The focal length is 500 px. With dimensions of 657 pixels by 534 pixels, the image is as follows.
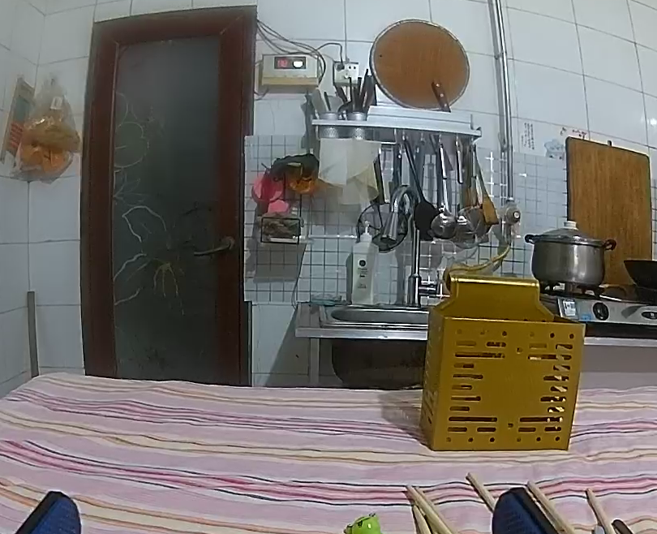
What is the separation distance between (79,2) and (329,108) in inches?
45.95

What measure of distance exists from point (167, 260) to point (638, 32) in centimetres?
232.9

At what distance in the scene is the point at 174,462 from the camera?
1.266 feet

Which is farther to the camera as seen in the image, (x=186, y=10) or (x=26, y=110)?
(x=186, y=10)

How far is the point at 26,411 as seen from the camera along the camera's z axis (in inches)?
18.06

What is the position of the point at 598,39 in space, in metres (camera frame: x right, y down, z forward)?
(1.186, -1.049, 1.818)

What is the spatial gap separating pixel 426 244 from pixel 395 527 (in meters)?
1.479

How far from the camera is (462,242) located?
175.1 centimetres

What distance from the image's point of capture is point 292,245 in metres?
1.763

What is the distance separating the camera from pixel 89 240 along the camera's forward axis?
1754 millimetres

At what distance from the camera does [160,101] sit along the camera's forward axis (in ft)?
5.785

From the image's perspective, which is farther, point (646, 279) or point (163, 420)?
point (646, 279)

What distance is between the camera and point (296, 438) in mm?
461

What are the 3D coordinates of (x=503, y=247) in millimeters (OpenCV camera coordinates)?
(640, -89, 1769)

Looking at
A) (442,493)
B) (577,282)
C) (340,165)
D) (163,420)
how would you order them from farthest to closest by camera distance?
1. (340,165)
2. (577,282)
3. (163,420)
4. (442,493)

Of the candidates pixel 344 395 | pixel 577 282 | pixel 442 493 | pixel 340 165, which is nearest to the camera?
pixel 442 493

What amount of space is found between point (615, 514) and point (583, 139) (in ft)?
6.043

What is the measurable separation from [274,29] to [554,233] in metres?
1.220

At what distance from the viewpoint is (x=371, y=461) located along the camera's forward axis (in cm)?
41.5

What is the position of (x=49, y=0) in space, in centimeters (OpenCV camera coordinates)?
(-113.3, -121.4, 169.7)

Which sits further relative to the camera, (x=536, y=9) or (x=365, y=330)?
(x=536, y=9)

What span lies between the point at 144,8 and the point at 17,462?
1.905 metres

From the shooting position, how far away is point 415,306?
5.569 ft
